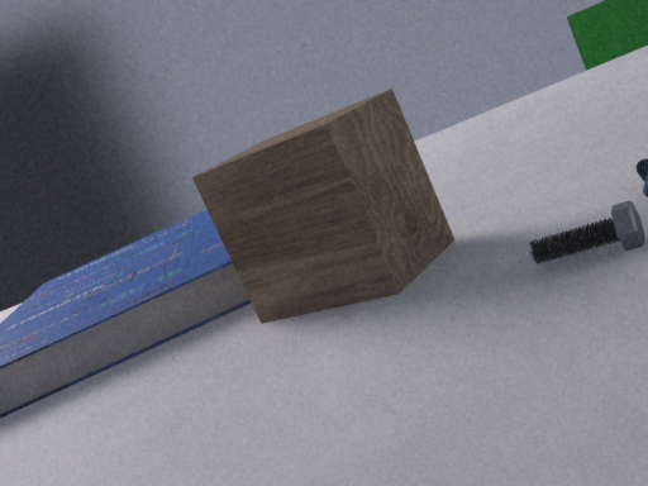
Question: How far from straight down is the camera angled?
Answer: Approx. 79 degrees

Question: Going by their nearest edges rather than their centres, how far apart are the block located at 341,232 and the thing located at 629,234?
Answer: Approx. 4 centimeters

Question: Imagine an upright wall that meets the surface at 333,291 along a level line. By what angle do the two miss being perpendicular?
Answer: Approx. 90 degrees

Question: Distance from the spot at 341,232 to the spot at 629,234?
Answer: Approx. 8 centimeters

